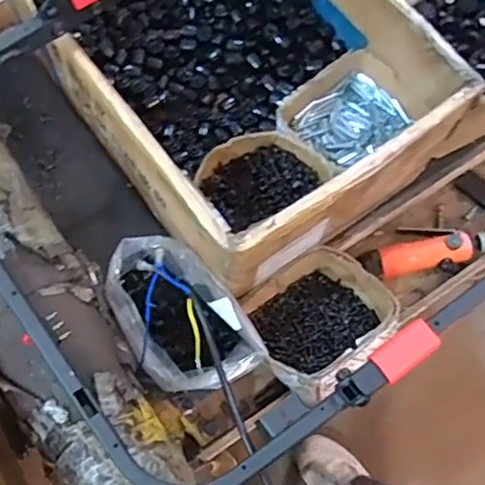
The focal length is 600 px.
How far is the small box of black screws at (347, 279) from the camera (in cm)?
71.3
